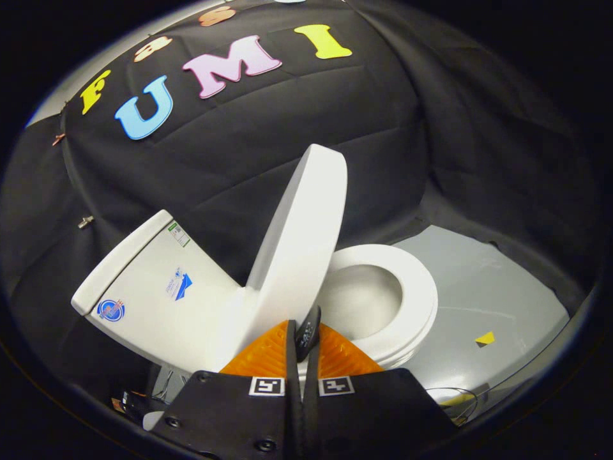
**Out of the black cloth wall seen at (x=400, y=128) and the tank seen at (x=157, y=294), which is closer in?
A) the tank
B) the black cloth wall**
A

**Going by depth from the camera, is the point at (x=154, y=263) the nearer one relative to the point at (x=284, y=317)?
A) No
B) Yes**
A

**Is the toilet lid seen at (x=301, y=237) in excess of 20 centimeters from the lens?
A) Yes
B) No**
B

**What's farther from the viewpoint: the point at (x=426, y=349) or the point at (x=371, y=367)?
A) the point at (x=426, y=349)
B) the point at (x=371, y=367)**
A

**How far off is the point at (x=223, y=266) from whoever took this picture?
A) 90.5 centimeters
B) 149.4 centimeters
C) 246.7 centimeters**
A

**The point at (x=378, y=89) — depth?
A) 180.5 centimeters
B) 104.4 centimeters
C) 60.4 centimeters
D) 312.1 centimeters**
C

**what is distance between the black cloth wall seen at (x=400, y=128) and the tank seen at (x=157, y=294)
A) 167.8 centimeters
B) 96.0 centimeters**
B

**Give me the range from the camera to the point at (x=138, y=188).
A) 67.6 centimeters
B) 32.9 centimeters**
A

